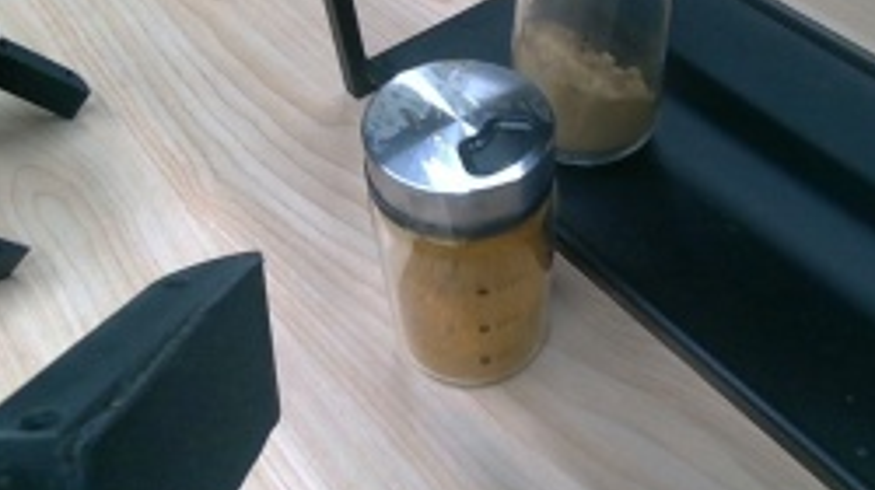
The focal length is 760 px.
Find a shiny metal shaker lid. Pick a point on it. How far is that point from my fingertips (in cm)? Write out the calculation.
Where the fingertips would meet: at (598, 273), depth ~ 11.2 cm
Shiny metal shaker lid: at (460, 117), depth ~ 21.2 cm
Forward = object depth - fingertip depth = 21.2 - 11.2 = 10.0 cm
Right of the fingertips ~ -3.1 cm
Down from the fingertips ~ -3.8 cm
Distance = sqrt(forward**2 + right**2 + down**2) = sqrt(10.0**2 + (-3.1)**2 + (-3.8)**2) = 11.1 cm
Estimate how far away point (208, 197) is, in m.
0.329
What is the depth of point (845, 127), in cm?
35.2
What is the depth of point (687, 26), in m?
0.399
